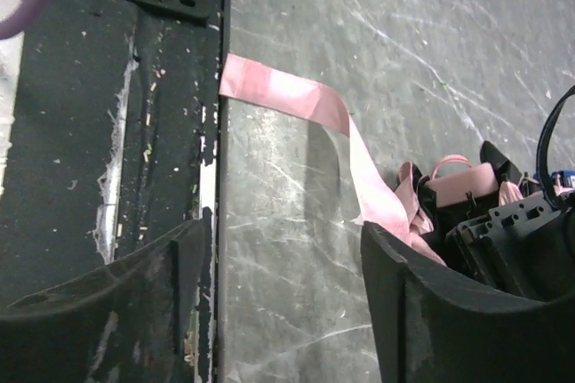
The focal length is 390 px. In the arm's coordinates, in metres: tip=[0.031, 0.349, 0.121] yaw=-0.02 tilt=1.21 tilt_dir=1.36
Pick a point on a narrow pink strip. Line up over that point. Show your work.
Narrow pink strip: pixel (257, 84)
Going straight down, the gripper lands at: (206, 257)
Gap right in the picture ≈ 0.028 m
Gap up in the picture ≈ 0.131 m
Picture right, in the arm's axes = (cos(yaw), sin(yaw)) = (cos(-0.02), sin(-0.02)) = (1.000, -0.020)
Picture up, in the arm's axes = (-sin(yaw), cos(yaw)) = (0.020, 1.000)
Move = gap right × picture right + gap up × picture up = 0.028 × (1.000, -0.020) + 0.131 × (0.020, 1.000) = (0.031, 0.130) m
New position = tip + move = (0.031, 0.349) + (0.031, 0.130) = (0.062, 0.479) m
Distance to move = √(0.031² + 0.130²) = 0.134 m
Already lined up (within 0.02 m)? 0.134 ≥ 0.02, so no
